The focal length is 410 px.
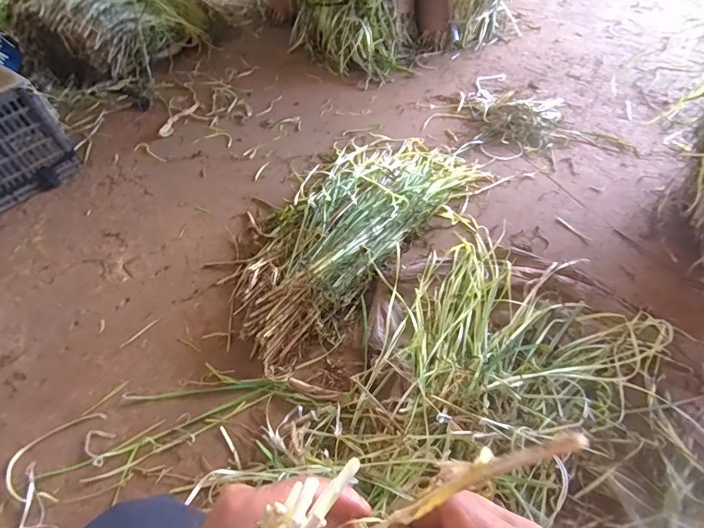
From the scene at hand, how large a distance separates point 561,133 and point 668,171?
309 mm

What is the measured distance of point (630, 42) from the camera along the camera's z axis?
5.560ft

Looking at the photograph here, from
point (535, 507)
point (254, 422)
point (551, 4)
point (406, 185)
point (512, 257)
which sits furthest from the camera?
point (551, 4)

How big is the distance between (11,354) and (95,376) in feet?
0.780

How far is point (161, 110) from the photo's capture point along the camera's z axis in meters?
1.641

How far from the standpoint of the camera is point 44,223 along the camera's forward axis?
4.094 ft

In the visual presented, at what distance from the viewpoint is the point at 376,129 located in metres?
1.427

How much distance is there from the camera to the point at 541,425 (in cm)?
71.5

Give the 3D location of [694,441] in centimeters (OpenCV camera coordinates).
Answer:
(59.8, 30.9, 71.7)

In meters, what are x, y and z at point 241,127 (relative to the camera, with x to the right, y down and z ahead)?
(-0.408, -0.504, 1.521)

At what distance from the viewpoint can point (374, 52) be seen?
5.502ft

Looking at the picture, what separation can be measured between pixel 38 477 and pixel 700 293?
54.60 inches

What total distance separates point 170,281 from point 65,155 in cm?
68.8

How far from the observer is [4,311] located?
41.53 inches

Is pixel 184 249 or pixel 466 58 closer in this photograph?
pixel 184 249

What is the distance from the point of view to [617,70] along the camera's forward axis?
5.101 ft

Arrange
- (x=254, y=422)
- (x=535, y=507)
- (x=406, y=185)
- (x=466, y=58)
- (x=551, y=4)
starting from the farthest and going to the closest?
1. (x=551, y=4)
2. (x=466, y=58)
3. (x=406, y=185)
4. (x=254, y=422)
5. (x=535, y=507)

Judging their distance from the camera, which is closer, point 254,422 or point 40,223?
point 254,422

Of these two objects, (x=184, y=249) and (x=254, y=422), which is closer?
(x=254, y=422)

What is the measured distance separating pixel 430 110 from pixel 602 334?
3.182ft

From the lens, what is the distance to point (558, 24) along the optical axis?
186.8 cm

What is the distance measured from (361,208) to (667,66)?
1434 millimetres

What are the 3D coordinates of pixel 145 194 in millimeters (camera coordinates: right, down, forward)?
(-654, -223, 1319)
